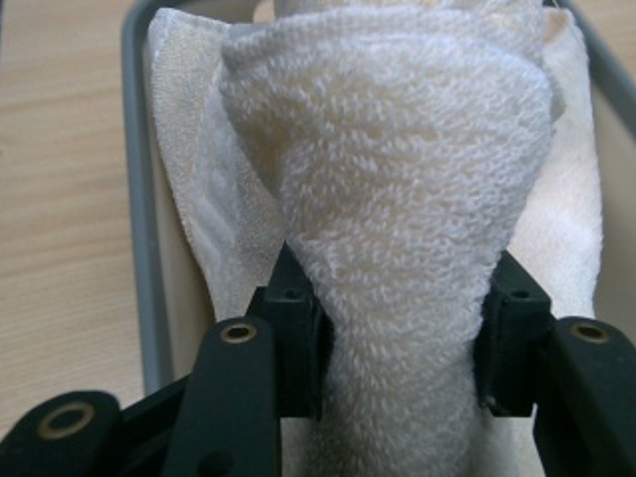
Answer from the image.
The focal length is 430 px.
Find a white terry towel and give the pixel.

column 398, row 169

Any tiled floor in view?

no

